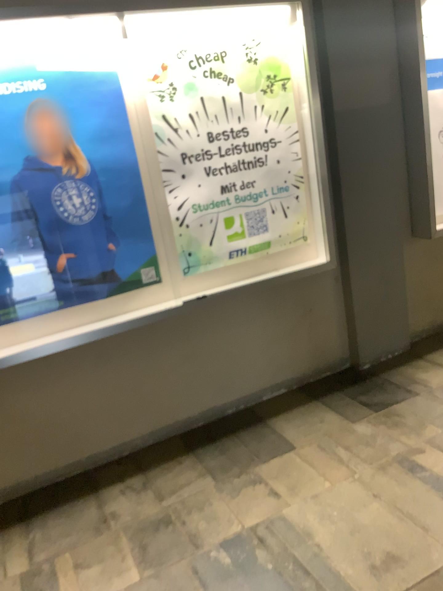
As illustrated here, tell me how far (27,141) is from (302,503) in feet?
6.59

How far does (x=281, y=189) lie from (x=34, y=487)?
207 centimetres

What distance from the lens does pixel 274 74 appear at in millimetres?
2682

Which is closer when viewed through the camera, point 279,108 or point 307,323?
point 279,108

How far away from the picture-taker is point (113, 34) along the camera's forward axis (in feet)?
7.38

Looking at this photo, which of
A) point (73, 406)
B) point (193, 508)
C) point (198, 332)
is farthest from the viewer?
point (198, 332)

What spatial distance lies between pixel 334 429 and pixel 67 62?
87.7 inches

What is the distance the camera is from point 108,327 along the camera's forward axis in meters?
2.45

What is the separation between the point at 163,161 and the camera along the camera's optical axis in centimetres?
254

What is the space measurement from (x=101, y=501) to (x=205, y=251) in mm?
1355

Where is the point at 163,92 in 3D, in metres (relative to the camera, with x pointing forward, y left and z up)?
(2.47, 0.28, 0.98)

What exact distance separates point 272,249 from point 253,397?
915 mm

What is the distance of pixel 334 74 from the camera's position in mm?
2824

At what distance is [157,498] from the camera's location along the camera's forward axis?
233 cm

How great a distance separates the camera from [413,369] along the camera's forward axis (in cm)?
314

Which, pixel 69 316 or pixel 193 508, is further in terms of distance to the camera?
pixel 69 316

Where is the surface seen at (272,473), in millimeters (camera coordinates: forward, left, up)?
(2369, -247, -877)

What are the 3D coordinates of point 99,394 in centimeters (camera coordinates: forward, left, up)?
(264, 64, -56)

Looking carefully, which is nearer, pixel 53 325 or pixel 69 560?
pixel 69 560

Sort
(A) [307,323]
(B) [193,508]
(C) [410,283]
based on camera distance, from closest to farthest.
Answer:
(B) [193,508]
(A) [307,323]
(C) [410,283]

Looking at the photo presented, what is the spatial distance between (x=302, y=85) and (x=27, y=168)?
1522mm

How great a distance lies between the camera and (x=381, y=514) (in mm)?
1995

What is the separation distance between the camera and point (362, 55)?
288 centimetres
